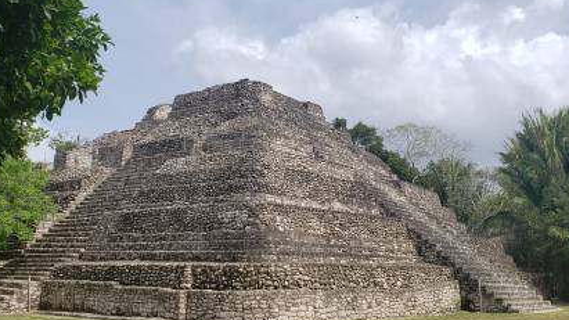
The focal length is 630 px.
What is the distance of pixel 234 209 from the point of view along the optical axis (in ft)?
52.8

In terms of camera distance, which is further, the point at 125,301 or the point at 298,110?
the point at 298,110

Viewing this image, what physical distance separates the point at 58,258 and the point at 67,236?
144cm

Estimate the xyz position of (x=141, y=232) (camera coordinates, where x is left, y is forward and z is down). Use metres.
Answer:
(3.98, 17.45, 2.01)

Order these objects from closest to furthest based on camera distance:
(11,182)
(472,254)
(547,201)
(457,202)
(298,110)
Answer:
(11,182) < (472,254) < (298,110) < (547,201) < (457,202)

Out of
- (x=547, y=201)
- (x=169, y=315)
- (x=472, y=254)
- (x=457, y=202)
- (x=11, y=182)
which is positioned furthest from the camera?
(x=457, y=202)

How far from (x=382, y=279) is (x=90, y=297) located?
7470 mm

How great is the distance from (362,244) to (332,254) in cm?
153

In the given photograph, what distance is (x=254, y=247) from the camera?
14.8 meters

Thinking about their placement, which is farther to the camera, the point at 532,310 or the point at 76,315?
the point at 532,310

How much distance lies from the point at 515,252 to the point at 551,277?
2.20 m

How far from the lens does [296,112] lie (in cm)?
2579

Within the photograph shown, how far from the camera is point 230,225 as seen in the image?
1580 cm

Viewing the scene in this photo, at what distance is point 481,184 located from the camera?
44156 mm

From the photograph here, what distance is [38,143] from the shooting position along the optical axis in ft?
68.7

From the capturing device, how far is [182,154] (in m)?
21.5

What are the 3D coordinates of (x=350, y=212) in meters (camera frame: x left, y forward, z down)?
(-1.96, 18.55, 1.55)

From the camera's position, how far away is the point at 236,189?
1725 centimetres

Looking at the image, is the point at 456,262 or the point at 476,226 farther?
the point at 476,226

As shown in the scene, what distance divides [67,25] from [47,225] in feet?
50.7

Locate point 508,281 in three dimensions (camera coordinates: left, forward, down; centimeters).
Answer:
(-753, 2121, 409)

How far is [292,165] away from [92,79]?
12538mm

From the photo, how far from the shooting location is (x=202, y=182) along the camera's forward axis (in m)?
18.5
